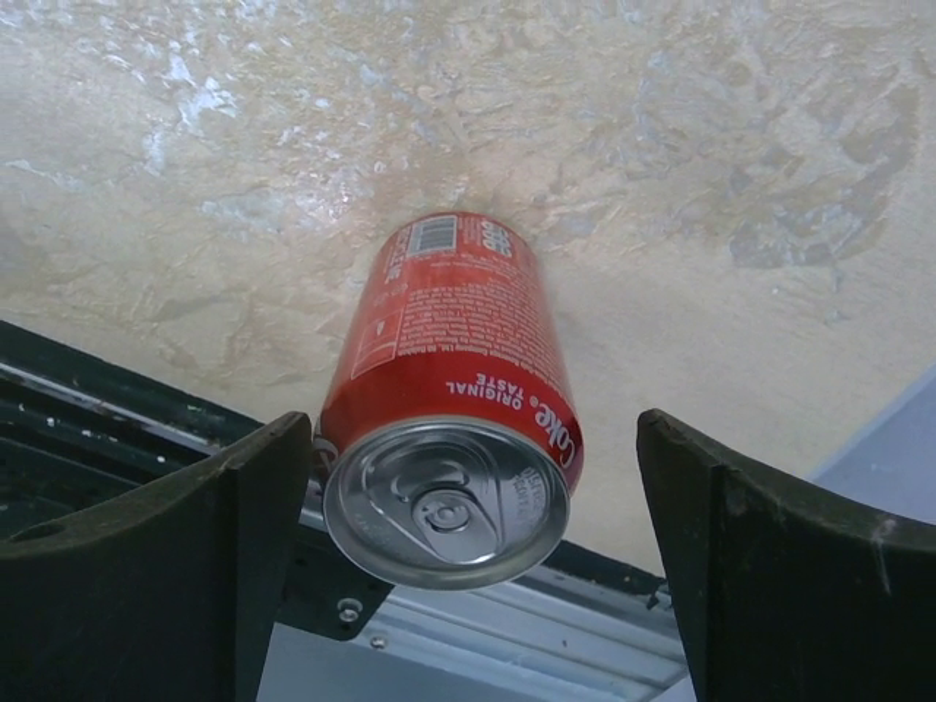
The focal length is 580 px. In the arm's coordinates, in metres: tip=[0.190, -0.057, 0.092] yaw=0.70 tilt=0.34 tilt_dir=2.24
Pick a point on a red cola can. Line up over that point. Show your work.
Red cola can: pixel (449, 435)
Where the gripper would land: (473, 419)
Error right in the picture ≈ -0.005 m
Error up in the picture ≈ 0.017 m (as if seen from straight overhead; perspective puts the point's pixel below the landing spot)
Picture right, in the arm's axes = (cos(yaw), sin(yaw)) = (cos(0.70), sin(0.70)) = (0.765, 0.644)
Picture up, in the arm's axes = (-sin(yaw), cos(yaw)) = (-0.644, 0.765)
Move = error right × picture right + error up × picture up = -0.005 × (0.765, 0.644) + 0.017 × (-0.644, 0.765) = (-0.015, 0.010) m
New position = tip + move = (0.190, -0.057) + (-0.015, 0.010) = (0.175, -0.047) m
Distance to move = √((-0.015)² + 0.010²) = 0.018 m
Lined up before the move (within 0.02 m)? 0.018 < 0.02, so yes
